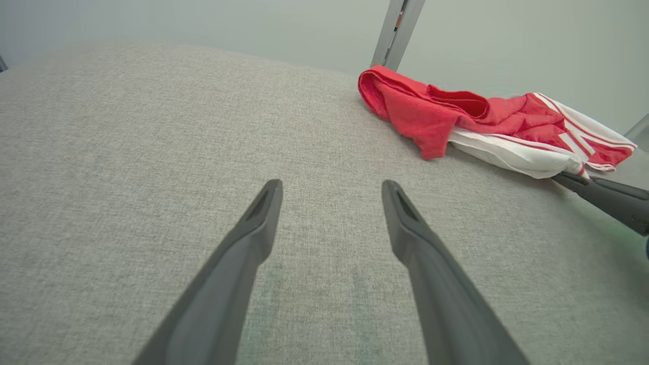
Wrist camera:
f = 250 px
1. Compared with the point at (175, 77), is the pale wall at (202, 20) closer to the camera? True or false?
false
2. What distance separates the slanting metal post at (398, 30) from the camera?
roughly 59.5 cm
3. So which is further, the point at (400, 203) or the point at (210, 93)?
the point at (210, 93)
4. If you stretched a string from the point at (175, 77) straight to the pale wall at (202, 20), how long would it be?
roughly 41.4 cm
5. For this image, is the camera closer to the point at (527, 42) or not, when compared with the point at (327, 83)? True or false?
false
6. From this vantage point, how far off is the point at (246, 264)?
roughly 7.1 cm
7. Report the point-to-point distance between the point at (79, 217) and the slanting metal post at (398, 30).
roughly 67.8 cm
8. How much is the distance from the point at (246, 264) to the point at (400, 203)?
roughly 5.7 cm
